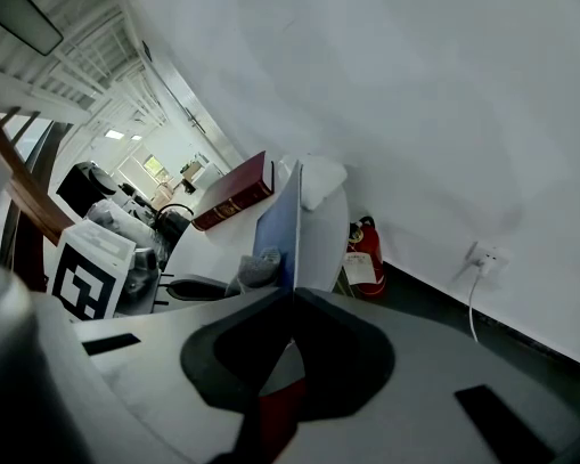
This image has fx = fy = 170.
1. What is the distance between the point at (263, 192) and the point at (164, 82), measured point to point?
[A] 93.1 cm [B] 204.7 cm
B
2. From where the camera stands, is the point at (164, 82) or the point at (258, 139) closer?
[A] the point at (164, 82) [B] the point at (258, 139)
B
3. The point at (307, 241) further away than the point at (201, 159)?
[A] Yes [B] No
B
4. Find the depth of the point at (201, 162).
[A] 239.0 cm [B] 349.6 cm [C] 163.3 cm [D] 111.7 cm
B
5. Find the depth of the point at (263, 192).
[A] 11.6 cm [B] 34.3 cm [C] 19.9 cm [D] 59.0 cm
B
